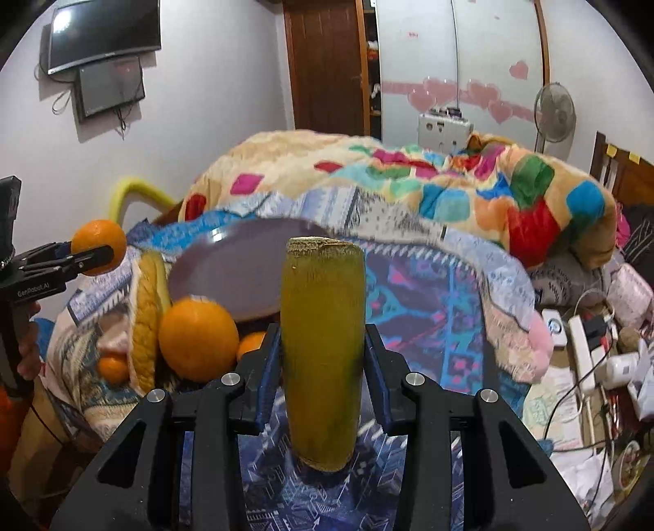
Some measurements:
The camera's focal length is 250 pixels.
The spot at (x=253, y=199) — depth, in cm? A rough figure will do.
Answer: ~56 cm
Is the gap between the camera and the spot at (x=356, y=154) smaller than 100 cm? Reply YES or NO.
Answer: YES
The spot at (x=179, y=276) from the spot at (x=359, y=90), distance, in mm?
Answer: ~2623 mm
